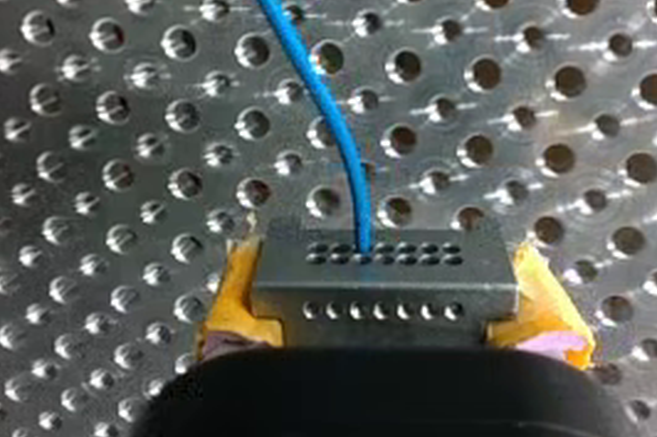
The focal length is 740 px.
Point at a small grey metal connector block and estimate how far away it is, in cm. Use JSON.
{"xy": [416, 295], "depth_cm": 11.6}
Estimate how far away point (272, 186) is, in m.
0.205
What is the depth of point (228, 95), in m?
0.199
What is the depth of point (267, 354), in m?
0.084
